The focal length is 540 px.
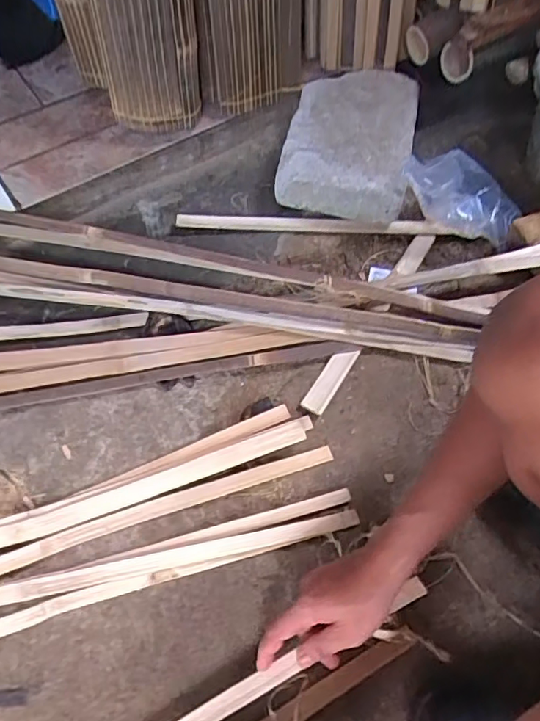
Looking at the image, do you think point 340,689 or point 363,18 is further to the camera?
point 363,18

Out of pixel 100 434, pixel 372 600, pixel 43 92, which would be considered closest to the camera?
pixel 372 600

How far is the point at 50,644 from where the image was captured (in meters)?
0.570

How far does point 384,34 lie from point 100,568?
92.8 cm

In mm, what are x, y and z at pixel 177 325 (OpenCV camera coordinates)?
(-128, -48, 741)

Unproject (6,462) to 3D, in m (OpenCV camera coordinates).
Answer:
(-0.327, 0.127, 0.670)

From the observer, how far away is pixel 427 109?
37.40 inches

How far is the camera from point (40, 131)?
897 millimetres

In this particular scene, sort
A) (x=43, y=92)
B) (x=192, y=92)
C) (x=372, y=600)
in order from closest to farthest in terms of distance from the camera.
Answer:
(x=372, y=600)
(x=192, y=92)
(x=43, y=92)

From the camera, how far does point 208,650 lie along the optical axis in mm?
570

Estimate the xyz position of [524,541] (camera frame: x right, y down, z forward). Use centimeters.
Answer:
(29.3, 20.8, 62.1)

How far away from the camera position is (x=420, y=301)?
2.464ft

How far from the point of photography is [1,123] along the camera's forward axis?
2.961ft

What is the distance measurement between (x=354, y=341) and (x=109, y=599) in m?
0.436

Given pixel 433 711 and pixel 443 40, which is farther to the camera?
pixel 443 40

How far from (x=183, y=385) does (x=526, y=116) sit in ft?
2.653

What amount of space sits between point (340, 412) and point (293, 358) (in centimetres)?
10.1

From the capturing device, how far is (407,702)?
54.1cm

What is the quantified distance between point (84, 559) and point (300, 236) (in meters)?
0.551

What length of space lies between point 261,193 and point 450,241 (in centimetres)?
31.8

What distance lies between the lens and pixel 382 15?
892 mm

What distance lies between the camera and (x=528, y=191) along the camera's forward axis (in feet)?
3.054

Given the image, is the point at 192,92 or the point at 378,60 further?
the point at 378,60
